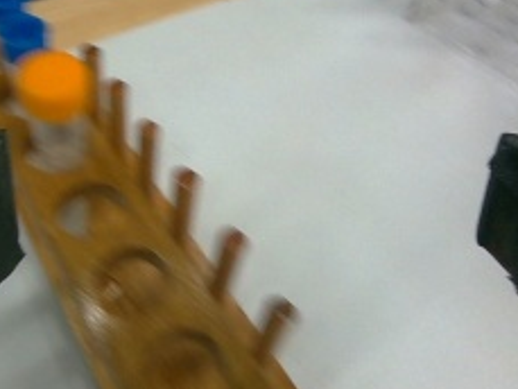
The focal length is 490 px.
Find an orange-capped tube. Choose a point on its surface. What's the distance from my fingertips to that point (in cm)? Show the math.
Where the fingertips would meet: pixel (243, 166), depth ≈ 11.4 cm
Orange-capped tube: pixel (53, 78), depth ≈ 14.6 cm
Ahead = object depth - fingertip depth = 14.6 - 11.4 = 3.2 cm
Right of the fingertips ≈ -5.3 cm
Down from the fingertips ≈ -2.4 cm
Distance = √(ahead² + right² + down²) = √(3.2² + (-5.3)² + (-2.4)²) = 6.6 cm
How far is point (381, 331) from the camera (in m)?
0.231
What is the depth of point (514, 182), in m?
0.078
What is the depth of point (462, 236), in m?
0.269
